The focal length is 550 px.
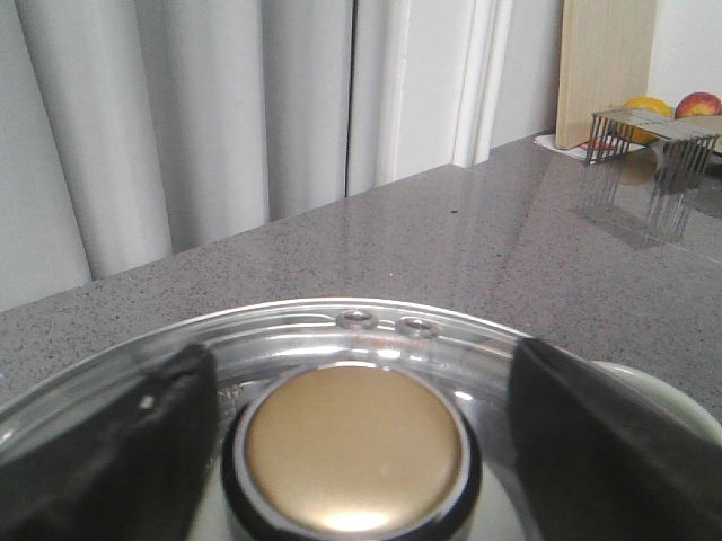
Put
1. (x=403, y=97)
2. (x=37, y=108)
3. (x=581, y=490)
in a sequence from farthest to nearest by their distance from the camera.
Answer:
(x=403, y=97), (x=37, y=108), (x=581, y=490)

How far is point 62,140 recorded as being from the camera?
0.436m

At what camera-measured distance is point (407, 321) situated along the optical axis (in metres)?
0.217

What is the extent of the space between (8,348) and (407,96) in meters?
0.481

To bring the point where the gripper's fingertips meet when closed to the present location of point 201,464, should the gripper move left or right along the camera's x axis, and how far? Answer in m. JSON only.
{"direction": "left", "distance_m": 0.023}

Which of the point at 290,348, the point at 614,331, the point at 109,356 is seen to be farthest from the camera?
the point at 614,331

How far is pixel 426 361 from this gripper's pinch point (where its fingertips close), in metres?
0.099

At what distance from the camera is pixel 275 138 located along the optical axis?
1.974 feet

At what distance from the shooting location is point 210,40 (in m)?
0.493

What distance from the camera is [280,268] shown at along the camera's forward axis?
50.6 centimetres

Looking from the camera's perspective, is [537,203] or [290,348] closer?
[290,348]

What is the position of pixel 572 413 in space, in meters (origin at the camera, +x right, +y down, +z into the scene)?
(0.031, 0.024, 0.081)

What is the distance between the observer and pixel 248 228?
0.594 m

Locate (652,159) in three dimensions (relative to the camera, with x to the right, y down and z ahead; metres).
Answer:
(0.434, -0.132, 0.838)

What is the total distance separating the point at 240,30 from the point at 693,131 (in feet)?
1.832

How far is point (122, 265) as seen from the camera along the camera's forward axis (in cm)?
50.4

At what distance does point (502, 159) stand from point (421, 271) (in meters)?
0.351

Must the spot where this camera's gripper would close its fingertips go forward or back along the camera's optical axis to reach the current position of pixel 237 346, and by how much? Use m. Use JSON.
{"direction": "forward", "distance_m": 0.089}

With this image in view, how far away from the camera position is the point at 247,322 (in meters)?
0.211

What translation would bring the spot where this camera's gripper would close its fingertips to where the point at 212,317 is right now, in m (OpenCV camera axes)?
(-0.056, -0.007, 0.095)

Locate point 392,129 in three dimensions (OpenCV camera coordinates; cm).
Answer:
(3.7, -14.5, 67.8)

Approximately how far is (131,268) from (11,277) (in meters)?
0.087

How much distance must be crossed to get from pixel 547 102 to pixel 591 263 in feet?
1.367

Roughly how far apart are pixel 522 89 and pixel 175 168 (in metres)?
0.524

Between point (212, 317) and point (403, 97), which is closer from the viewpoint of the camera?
point (212, 317)

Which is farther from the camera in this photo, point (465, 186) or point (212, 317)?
point (465, 186)

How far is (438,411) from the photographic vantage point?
102mm
